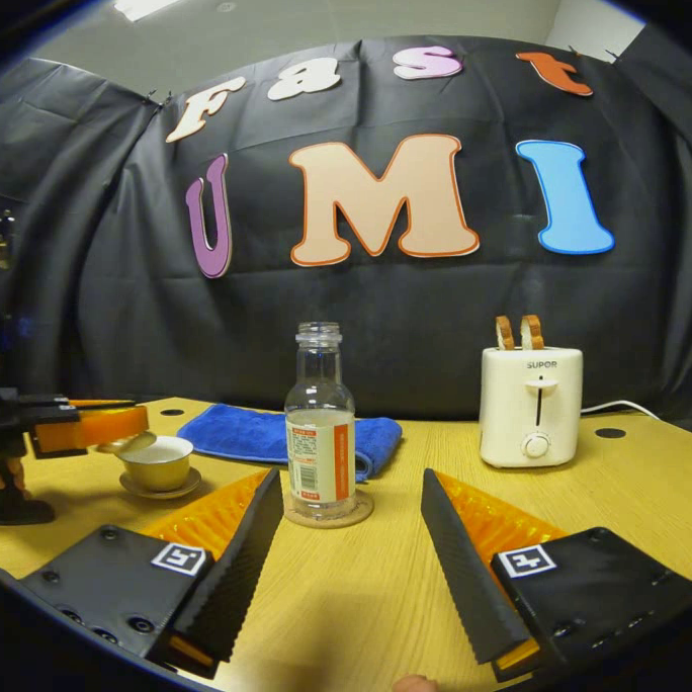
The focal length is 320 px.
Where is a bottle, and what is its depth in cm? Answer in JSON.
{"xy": [320, 424], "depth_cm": 25.5}
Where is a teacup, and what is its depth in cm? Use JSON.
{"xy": [158, 462], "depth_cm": 24.0}
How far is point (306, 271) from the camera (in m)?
0.622
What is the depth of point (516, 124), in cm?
49.5
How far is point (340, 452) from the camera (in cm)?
26.0
